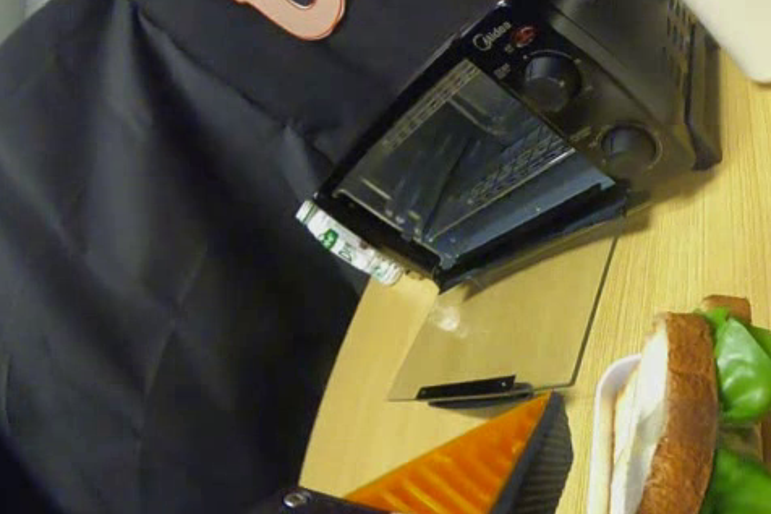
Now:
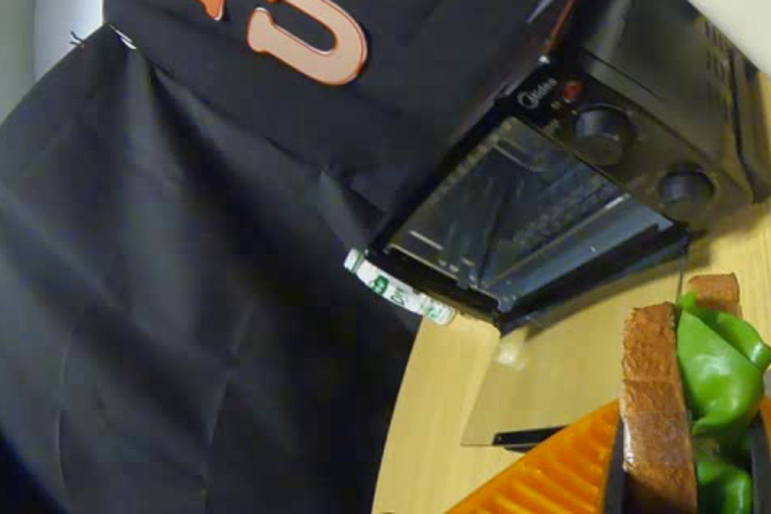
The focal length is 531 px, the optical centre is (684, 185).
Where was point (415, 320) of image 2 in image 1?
[362, 279]
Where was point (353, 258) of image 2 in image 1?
[305, 210]
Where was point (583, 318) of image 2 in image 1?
[522, 279]
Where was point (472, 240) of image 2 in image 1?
[421, 194]
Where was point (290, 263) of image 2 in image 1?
[245, 214]
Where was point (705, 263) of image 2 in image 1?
[643, 227]
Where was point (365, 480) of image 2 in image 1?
[296, 443]
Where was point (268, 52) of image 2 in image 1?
[248, 3]
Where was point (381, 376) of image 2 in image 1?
[321, 335]
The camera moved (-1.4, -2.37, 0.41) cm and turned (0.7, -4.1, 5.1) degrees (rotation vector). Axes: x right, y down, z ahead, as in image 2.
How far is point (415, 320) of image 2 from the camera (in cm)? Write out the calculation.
Match in image 1: (362, 279)
Lens distortion: too large to triangulate
Estimated depth ≈ 110.7 cm
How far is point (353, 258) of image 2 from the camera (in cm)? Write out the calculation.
Match in image 1: (305, 210)
Lens distortion: too large to triangulate
Estimated depth ≈ 63.5 cm
